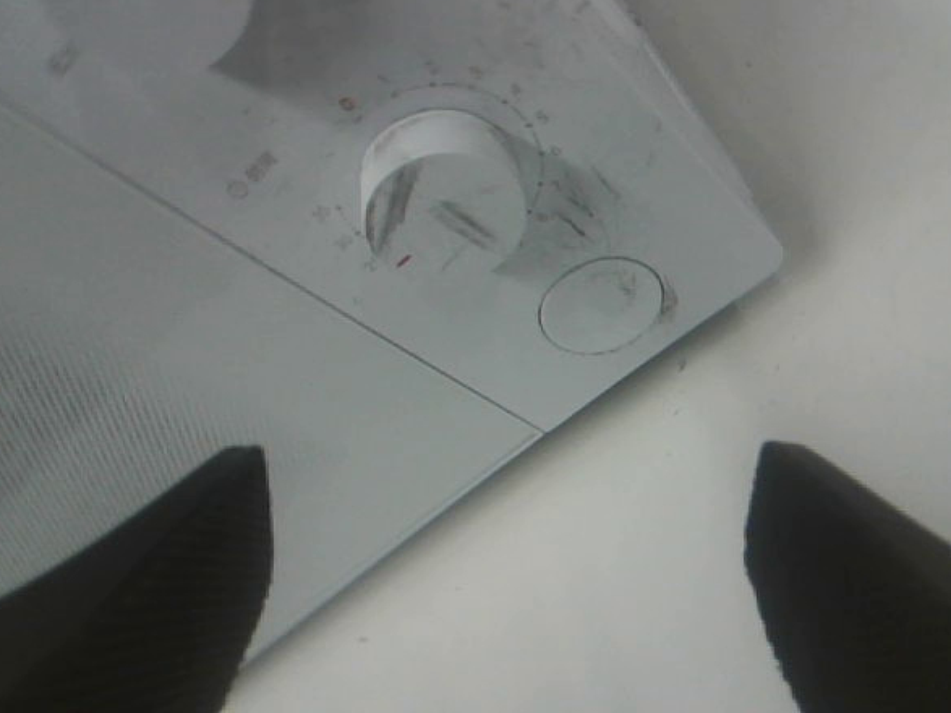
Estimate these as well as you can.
- Tool tip moves 1 in along its heading. Still short of the dial @ 439,179 afterwards?
= yes
- Work out how far left or right the dial @ 439,179 is from the claw. (in inches) Count left as positive.
= +0.5
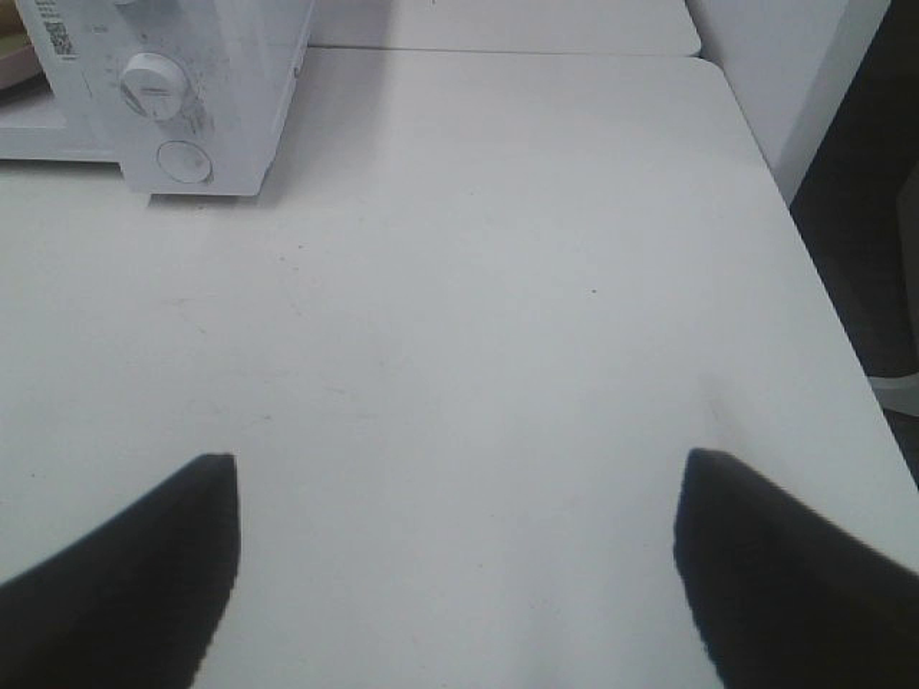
- Tool tip moves 30 in along its heading. Still short of the microwave @ 170,89 afterwards?
= no
- Work out how far left or right the microwave @ 170,89 is from the claw. (in inches) Positive means left.
= +6.6
